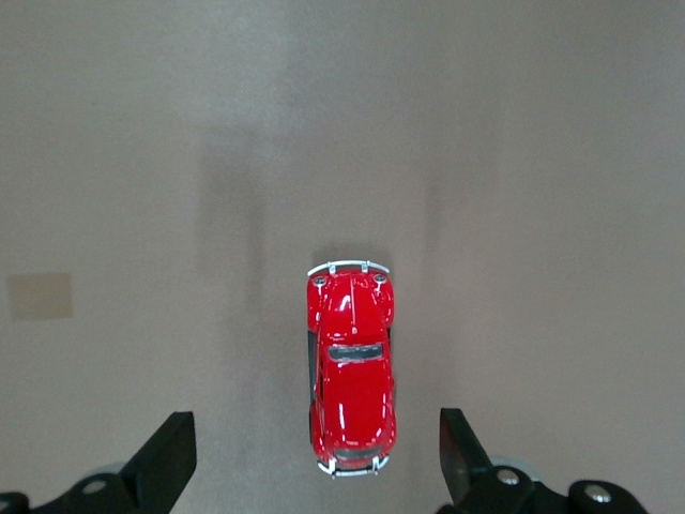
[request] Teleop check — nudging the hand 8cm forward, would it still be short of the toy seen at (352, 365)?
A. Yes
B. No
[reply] B
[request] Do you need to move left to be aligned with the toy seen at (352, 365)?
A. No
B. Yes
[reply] A
